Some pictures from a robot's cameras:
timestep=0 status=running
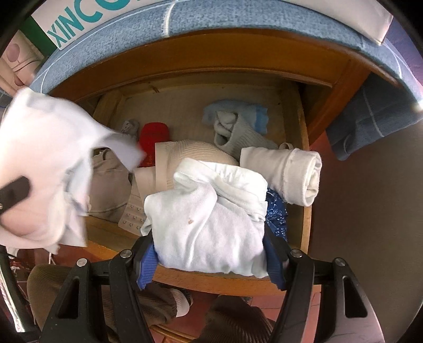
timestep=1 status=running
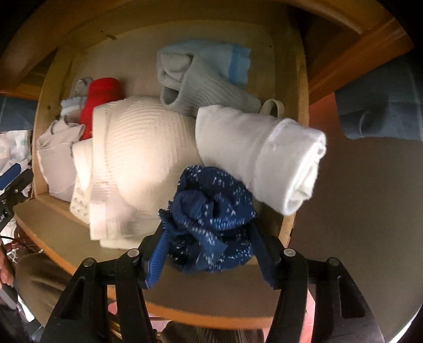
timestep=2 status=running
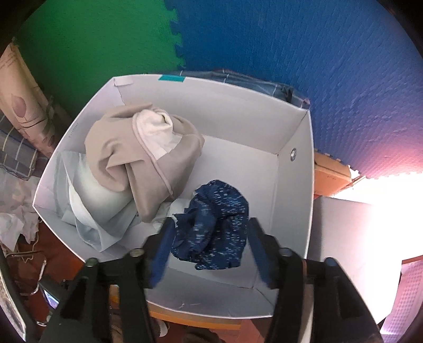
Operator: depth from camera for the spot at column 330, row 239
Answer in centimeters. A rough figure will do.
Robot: 23 centimetres.
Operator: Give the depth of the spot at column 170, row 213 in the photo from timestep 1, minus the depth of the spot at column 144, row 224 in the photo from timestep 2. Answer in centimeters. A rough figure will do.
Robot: -11 centimetres.
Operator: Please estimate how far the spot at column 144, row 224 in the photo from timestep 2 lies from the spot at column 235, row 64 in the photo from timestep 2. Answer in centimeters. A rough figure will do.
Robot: 43 centimetres.
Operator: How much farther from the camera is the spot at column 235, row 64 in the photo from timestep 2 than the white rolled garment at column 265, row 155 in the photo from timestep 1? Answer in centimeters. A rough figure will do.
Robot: 28 centimetres.
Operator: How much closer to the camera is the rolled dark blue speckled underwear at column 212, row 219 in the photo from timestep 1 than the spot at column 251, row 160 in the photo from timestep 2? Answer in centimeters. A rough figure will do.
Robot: 17 centimetres.
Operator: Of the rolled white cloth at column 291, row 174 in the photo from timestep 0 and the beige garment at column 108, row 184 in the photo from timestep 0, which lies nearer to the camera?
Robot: The rolled white cloth.
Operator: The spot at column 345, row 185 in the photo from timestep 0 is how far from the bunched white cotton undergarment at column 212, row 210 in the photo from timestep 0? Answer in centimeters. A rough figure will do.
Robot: 27 centimetres.
